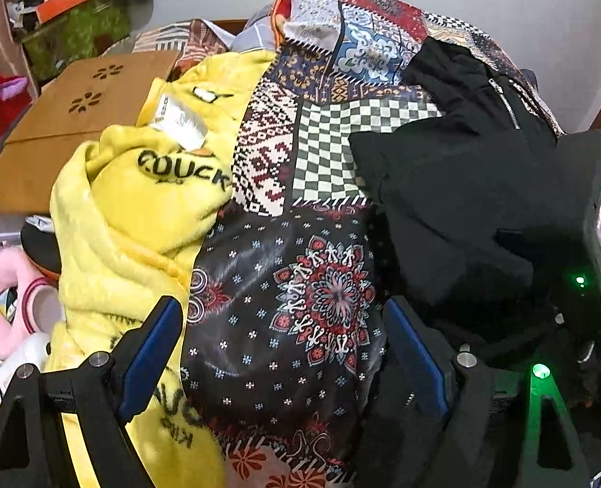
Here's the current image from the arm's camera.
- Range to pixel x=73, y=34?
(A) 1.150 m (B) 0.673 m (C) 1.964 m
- (B) 0.673 m
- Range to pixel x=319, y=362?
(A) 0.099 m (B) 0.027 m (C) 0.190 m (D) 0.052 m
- (C) 0.190 m
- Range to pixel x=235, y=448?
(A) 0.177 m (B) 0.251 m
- (A) 0.177 m
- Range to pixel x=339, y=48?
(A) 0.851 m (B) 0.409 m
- (B) 0.409 m
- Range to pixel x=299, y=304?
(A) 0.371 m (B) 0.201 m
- (B) 0.201 m
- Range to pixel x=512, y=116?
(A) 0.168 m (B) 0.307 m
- (B) 0.307 m
